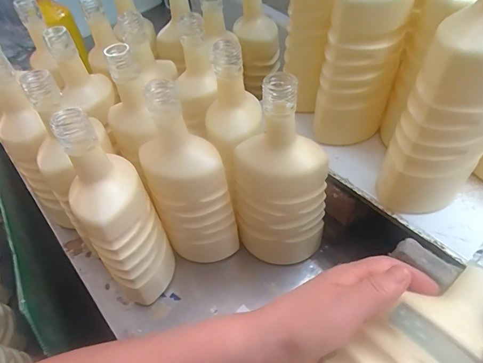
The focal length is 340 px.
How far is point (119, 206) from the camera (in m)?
0.324
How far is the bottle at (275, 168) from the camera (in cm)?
38.5
